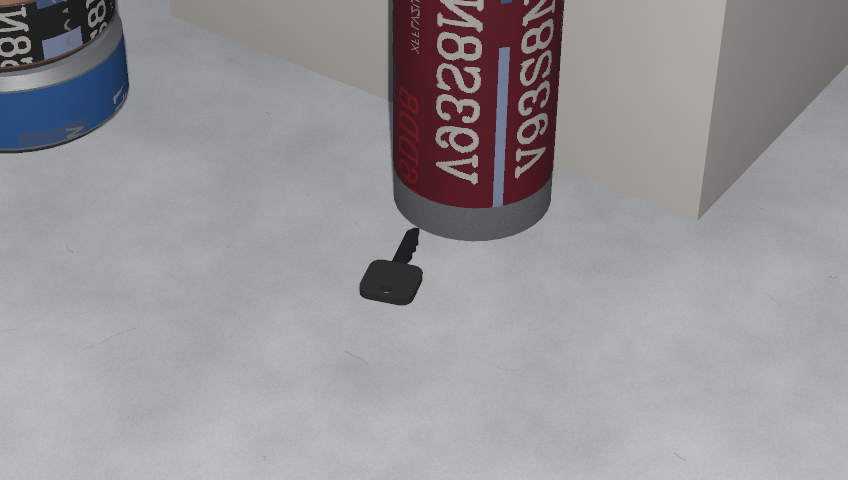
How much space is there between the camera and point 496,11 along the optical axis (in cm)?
56.8

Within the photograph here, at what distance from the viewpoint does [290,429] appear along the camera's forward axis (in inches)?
21.53

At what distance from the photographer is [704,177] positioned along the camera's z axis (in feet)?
2.056

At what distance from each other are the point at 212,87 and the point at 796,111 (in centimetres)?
23.9

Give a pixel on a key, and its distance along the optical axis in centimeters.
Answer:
(394, 275), 60.5 centimeters

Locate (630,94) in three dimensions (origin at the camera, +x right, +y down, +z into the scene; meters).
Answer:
(0.075, -0.053, 0.626)

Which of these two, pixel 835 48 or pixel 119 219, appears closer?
pixel 119 219

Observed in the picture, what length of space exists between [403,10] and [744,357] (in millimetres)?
165

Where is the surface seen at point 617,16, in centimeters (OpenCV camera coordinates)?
(6.9, -8.0, 61.1)

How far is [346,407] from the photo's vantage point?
55.5cm

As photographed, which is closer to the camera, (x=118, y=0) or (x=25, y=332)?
(x=25, y=332)

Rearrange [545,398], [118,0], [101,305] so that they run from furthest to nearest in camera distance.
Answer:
1. [118,0]
2. [101,305]
3. [545,398]

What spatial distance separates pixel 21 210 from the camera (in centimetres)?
63.9

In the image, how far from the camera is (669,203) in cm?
64.1

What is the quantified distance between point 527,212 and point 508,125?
4.3cm

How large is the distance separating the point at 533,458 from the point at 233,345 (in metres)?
0.112

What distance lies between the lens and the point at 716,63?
0.596 metres

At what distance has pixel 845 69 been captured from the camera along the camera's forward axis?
724 millimetres
